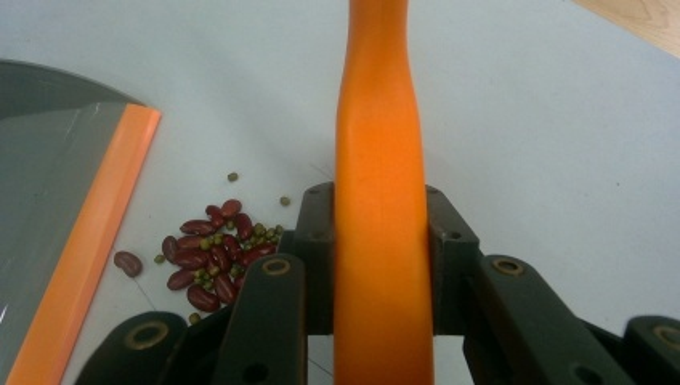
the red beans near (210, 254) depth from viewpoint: 15.8 cm
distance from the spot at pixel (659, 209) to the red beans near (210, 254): 21.3 cm
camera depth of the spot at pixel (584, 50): 20.7 cm
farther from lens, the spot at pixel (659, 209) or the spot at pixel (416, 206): the spot at pixel (659, 209)
